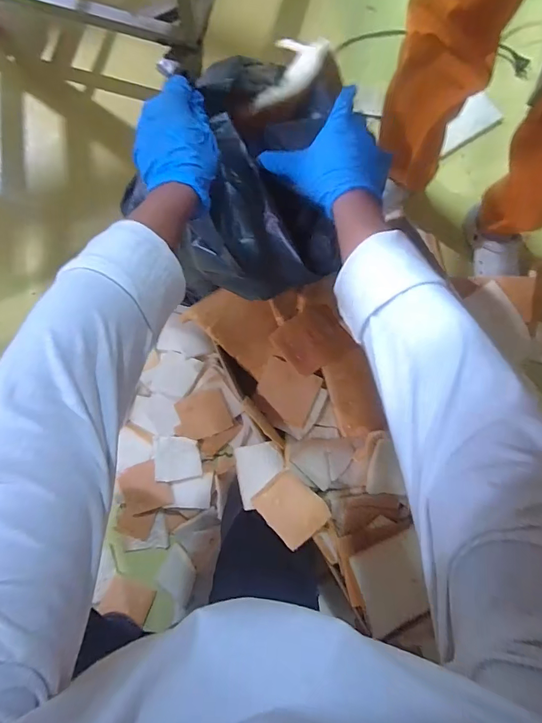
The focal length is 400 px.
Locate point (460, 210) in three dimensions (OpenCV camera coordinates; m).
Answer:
(0.477, -0.380, 1.018)

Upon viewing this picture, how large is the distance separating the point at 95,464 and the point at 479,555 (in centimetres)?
23.0

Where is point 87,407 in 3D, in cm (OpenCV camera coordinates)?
(-11.4, 2.8, 25.0)

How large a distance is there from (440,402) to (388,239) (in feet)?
0.48

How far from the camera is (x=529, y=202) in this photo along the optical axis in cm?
79.3

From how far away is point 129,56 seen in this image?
1.08m

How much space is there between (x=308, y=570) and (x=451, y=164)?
1.00m

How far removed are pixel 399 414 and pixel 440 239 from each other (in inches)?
32.99

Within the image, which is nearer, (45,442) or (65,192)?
(45,442)

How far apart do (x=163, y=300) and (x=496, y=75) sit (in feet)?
4.35

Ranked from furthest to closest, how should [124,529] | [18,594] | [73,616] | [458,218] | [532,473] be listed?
[458,218]
[124,529]
[532,473]
[73,616]
[18,594]

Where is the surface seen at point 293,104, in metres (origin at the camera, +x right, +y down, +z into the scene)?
(0.029, -0.340, 0.536)

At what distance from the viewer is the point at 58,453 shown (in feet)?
0.73

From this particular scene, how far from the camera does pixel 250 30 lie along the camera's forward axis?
125.6 cm

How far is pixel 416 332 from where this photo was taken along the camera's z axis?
12.18 inches

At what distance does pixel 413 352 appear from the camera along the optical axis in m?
0.31

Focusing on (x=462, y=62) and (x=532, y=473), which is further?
(x=462, y=62)

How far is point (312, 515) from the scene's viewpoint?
0.62 meters

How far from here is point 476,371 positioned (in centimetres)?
28.0

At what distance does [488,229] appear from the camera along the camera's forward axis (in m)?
0.89

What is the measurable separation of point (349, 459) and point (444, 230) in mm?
656

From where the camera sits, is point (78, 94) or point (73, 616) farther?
point (78, 94)

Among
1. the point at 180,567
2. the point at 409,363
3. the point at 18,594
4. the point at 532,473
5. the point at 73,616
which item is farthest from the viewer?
the point at 180,567
